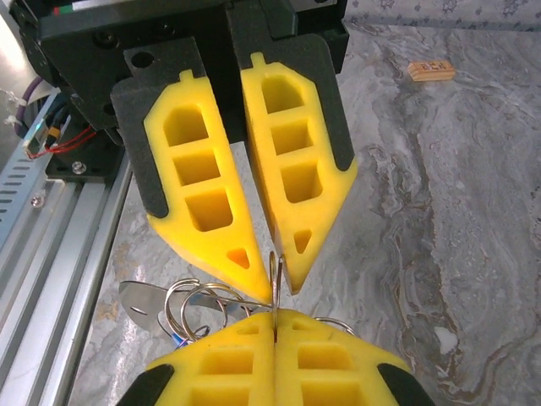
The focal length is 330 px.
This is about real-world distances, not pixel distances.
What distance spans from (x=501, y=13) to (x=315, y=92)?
741 millimetres

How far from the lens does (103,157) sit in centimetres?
35.0

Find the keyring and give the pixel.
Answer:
[275, 283]

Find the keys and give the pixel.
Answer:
[134, 298]

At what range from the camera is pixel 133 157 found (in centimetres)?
8.5

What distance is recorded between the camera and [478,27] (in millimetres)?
611

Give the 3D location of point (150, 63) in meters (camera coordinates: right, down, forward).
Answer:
(-0.036, -0.041, 0.096)

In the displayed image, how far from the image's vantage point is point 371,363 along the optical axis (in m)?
0.063

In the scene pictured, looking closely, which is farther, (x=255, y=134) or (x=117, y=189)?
(x=117, y=189)

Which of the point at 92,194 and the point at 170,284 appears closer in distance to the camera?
the point at 170,284

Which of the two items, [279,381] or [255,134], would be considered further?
[255,134]

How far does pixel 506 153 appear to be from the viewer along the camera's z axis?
405mm

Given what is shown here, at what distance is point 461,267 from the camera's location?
311 mm

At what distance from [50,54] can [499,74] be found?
0.606 m

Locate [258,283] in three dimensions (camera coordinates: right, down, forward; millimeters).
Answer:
(-3, 21, 86)

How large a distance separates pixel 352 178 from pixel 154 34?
2.73 inches

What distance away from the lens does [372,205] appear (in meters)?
0.348

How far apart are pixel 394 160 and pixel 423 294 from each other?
162 millimetres

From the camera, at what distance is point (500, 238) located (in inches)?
13.10
